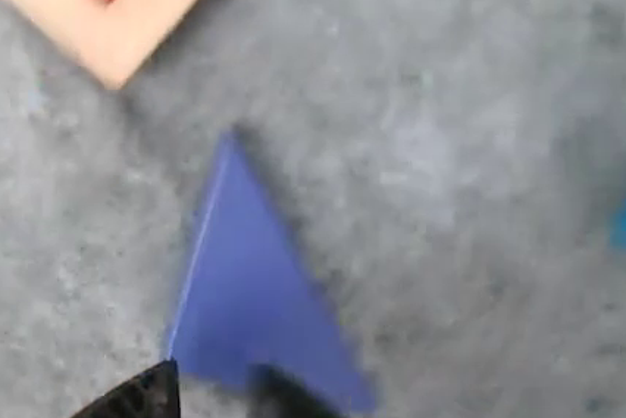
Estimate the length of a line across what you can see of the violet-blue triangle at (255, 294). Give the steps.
Real span ≈ 3.0 cm
Endpoints: (169, 341), (303, 269)
Apparent span = √((303 − 169)² + (341 − 269)²) = 152 px
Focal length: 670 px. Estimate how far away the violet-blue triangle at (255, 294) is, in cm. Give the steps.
Depth = focal length × real span ÷ apparent span = 670 × 3.0 ÷ 152 = 13.2 cm
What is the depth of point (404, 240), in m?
0.13
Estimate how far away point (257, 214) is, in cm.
12.2
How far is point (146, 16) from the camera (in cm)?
10.6
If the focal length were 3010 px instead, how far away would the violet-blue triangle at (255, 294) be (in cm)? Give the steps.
Depth = focal length × real span ÷ apparent span = 3010 × 3.0 ÷ 152 = 59.4 cm
